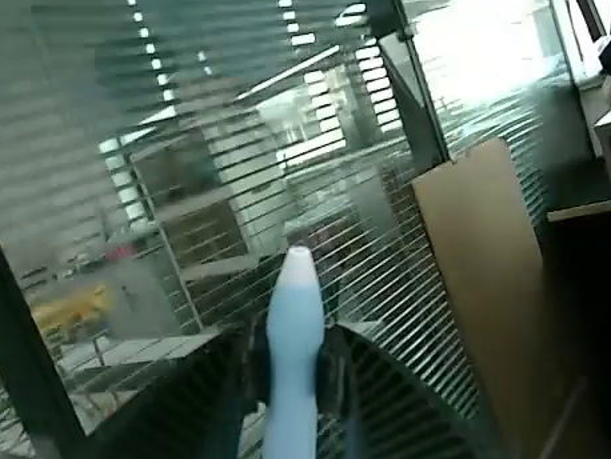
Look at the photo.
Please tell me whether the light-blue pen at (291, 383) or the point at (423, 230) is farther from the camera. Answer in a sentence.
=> The point at (423, 230) lies farther out.
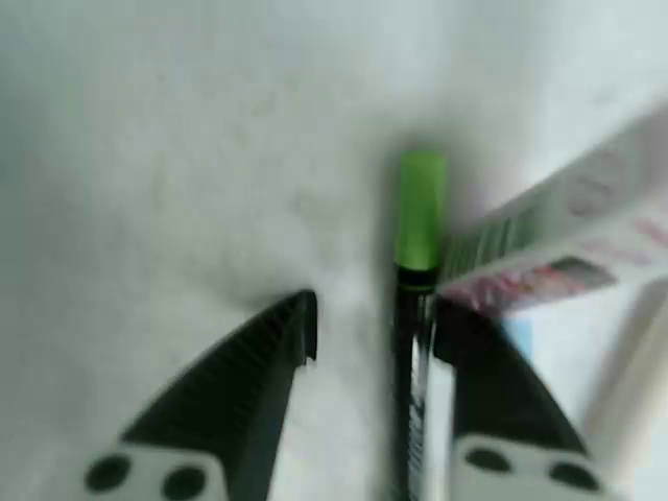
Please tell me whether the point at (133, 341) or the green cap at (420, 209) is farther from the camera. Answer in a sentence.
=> The point at (133, 341) lies farther out.
